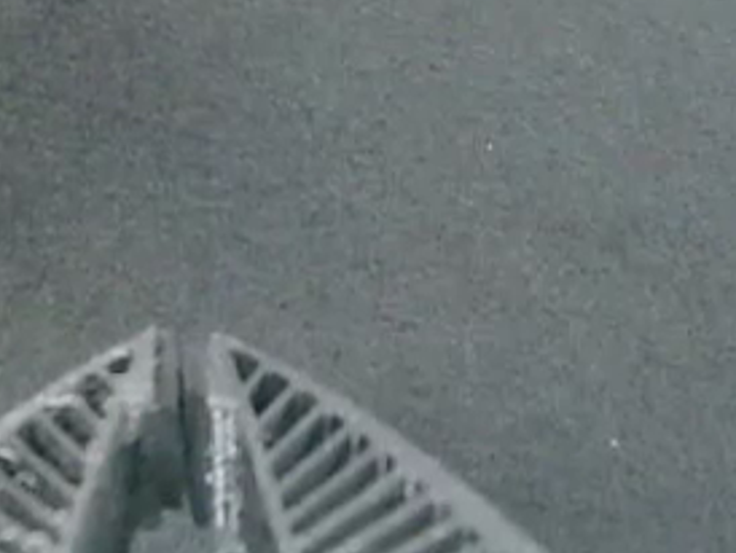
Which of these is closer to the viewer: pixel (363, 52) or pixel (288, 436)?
That's pixel (288, 436).
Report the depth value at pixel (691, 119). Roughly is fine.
It's roughly 30 cm from the lens.
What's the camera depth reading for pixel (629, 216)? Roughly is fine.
Roughly 28 cm.
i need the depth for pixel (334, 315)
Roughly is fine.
24 cm.
